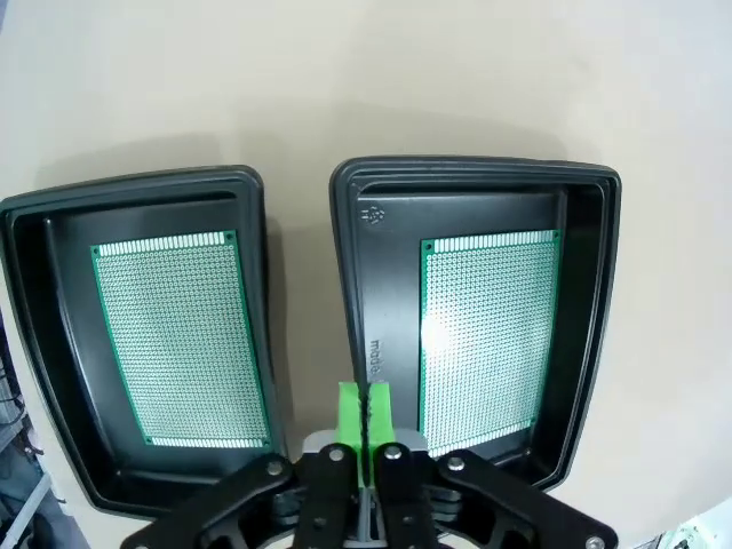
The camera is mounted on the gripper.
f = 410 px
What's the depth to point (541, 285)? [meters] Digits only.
0.183
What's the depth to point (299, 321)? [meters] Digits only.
0.199
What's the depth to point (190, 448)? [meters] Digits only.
0.213
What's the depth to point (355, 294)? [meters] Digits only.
0.131
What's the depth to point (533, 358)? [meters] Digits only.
0.194
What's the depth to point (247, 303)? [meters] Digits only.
0.190
